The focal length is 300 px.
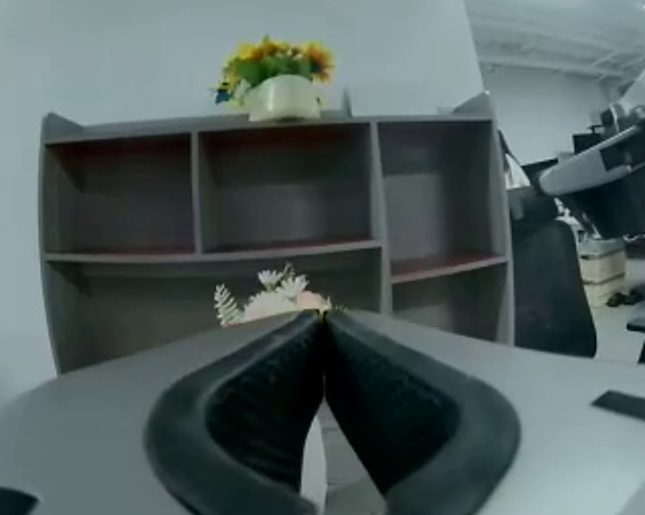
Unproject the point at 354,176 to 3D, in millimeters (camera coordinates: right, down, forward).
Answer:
(62, -152, 565)

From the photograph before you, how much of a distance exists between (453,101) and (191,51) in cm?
60.3

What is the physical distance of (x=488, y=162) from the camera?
0.509 meters

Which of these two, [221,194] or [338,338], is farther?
[221,194]

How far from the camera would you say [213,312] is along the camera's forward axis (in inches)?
22.68

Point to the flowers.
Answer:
(269, 293)

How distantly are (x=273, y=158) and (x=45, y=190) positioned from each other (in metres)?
0.416

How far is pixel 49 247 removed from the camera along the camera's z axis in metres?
0.433

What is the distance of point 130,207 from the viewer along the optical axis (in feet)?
1.718

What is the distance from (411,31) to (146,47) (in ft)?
2.019

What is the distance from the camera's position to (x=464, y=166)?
57.1 cm

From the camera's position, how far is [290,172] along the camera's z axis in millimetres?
552

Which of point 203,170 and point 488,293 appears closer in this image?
point 203,170

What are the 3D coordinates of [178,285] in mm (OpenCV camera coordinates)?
(-265, 62, 560)

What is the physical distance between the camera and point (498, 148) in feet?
1.579

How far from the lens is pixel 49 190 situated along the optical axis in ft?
1.382

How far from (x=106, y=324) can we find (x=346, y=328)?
0.623 metres
